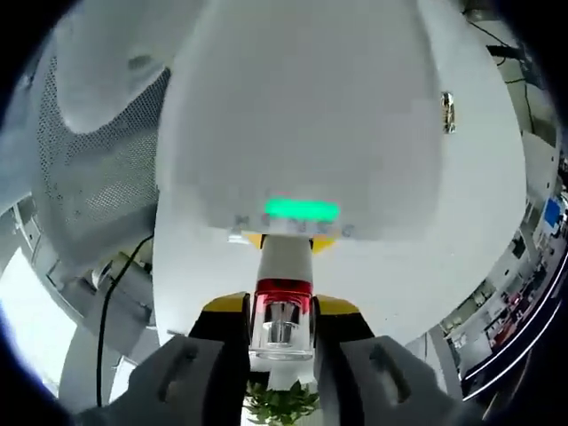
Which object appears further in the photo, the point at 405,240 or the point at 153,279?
the point at 153,279

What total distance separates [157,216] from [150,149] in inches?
3.92

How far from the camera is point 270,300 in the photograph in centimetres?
10.5

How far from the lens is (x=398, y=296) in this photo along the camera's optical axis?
35.6 cm

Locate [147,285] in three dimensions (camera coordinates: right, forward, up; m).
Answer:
(-0.825, 0.873, -0.444)

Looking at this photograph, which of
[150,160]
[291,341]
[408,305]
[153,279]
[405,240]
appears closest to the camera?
[291,341]

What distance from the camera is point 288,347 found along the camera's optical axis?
0.080 meters

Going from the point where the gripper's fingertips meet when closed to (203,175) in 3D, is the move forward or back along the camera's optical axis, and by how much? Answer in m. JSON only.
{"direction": "forward", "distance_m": 0.078}

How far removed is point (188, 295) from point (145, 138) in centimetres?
31.4

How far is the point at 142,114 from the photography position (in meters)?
0.161

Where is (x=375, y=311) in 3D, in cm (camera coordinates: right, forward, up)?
(23.5, 38.0, -24.5)

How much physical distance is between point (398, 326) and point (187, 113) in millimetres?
772

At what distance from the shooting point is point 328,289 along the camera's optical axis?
31.8cm

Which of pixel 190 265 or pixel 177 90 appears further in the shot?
pixel 190 265

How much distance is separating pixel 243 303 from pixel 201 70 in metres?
0.219

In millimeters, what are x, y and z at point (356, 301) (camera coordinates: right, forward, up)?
(159, 346, -188)

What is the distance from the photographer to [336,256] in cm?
27.5

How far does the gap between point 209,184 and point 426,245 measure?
1.245ft

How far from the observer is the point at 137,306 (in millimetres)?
927

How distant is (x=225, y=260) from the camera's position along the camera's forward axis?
277 mm

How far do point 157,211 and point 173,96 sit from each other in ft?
0.529

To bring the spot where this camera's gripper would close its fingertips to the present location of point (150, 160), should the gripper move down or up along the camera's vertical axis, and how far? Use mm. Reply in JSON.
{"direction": "up", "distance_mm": 128}

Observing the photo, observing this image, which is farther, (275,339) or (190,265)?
(190,265)

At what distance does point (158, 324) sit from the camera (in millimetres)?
448

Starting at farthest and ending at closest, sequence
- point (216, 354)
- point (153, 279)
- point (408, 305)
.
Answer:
point (408, 305)
point (153, 279)
point (216, 354)

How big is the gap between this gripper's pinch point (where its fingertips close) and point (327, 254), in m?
0.155

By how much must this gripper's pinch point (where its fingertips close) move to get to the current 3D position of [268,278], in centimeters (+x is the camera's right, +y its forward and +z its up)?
(-2.0, -1.5, 1.5)
